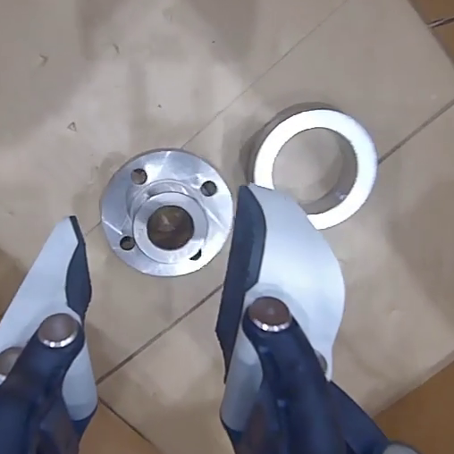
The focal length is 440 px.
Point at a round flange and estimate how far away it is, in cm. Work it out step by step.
Location: (164, 212)
Opposite edges: (167, 149), (167, 275)
Apparent size = 275 - 149 = 126 px
True size ≈ 5.5 cm
Distance = focal length × true size / apparent size = 440 × 5.5 / 126 = 19.2 cm
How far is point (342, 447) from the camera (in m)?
0.069
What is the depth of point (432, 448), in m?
0.190
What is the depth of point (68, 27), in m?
0.177
